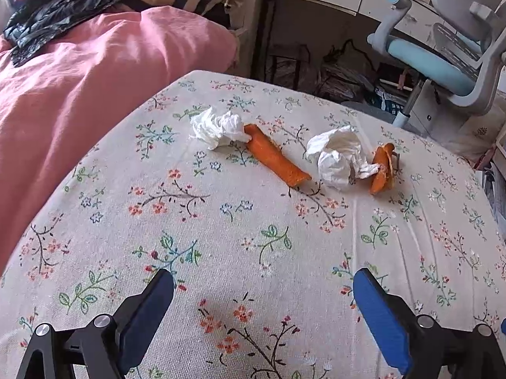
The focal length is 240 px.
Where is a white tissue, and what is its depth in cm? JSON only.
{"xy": [223, 129], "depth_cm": 19.2}
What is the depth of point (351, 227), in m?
0.178
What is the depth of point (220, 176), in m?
0.188
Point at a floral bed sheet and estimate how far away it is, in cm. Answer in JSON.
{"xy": [264, 359], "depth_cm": 10.9}
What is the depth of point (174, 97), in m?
0.250
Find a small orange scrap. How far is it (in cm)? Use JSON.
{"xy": [262, 147], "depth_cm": 19.3}
